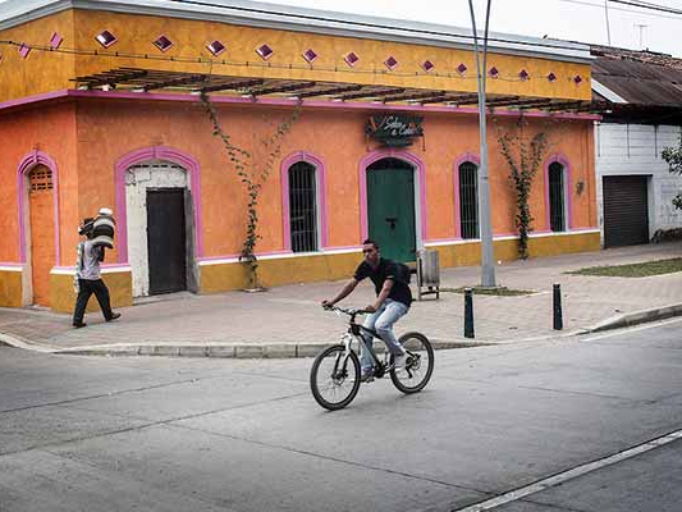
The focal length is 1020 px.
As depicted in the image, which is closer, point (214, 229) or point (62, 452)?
point (62, 452)

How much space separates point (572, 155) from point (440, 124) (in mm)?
5985

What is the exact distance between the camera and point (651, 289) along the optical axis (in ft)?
65.1

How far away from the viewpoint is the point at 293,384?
1157cm

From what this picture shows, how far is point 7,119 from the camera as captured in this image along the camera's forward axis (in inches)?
830

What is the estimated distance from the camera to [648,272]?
2363 cm

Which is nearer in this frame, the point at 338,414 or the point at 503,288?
the point at 338,414

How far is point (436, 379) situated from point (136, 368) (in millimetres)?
4205

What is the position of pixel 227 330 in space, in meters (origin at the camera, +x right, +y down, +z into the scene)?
(-1.77, 1.17, 15.90)

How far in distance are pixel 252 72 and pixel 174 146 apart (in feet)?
8.68

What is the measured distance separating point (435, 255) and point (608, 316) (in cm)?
404

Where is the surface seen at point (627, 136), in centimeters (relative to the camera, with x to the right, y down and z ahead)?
(936, -391, 3324)

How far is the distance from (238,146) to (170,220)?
2294 millimetres

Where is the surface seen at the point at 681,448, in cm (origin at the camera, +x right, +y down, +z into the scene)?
(258, 146, 773)

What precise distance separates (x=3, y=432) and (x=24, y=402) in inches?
64.3

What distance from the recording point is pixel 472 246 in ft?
89.3

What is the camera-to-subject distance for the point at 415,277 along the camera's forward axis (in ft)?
81.1

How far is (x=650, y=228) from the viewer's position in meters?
34.2

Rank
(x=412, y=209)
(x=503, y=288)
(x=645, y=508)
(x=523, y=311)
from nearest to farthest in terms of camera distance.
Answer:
(x=645, y=508)
(x=523, y=311)
(x=503, y=288)
(x=412, y=209)

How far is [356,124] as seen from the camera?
24.5 meters

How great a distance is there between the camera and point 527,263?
90.5 feet

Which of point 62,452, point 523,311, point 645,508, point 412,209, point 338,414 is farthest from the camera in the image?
point 412,209

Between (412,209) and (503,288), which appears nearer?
(503,288)
